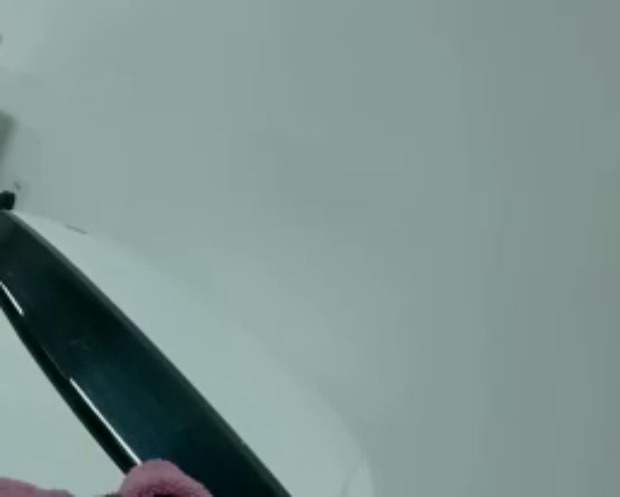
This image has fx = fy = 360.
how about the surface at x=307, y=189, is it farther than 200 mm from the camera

yes

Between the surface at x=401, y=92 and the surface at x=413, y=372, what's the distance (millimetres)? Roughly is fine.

roughly 272 mm

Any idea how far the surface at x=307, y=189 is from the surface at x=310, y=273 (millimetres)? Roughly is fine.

roughly 90 mm

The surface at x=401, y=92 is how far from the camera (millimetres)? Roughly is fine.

roughly 403 mm

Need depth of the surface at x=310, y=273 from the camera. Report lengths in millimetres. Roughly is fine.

roughly 390 mm

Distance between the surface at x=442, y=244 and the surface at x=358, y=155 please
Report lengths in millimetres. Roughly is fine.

roughly 120 mm

